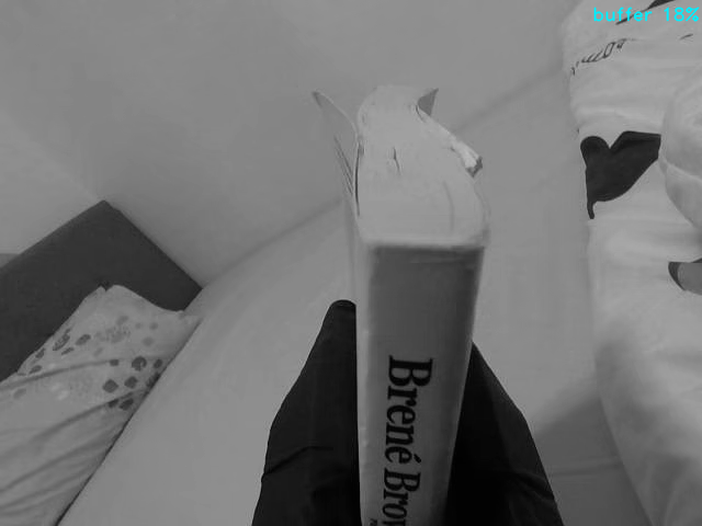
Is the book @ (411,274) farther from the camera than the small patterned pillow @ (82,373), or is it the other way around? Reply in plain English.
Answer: Looking at the book @ (411,274) and the small patterned pillow @ (82,373), the one further back is the small patterned pillow.
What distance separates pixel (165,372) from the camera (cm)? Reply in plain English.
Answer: The camera sees pixel (165,372) at a depth of 96.8 centimeters.
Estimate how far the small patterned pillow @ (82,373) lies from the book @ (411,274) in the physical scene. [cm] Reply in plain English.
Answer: The distance from the book @ (411,274) to the small patterned pillow @ (82,373) is 111.9 centimeters.
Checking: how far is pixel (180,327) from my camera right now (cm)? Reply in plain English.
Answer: The camera sees pixel (180,327) at a depth of 107.5 centimeters.
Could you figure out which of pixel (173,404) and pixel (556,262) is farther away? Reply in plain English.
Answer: In terms of distance to the camera, between pixel (173,404) and pixel (556,262) the larger belongs to pixel (173,404).
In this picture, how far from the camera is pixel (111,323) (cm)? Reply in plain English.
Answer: The camera is separated from pixel (111,323) by 105.2 centimeters.
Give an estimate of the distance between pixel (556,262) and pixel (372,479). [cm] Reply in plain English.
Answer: Measured point to point, pixel (556,262) and pixel (372,479) are 41.5 centimeters apart.
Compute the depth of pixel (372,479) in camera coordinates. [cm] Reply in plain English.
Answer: The distance between the lens and pixel (372,479) is 6.1 centimeters.
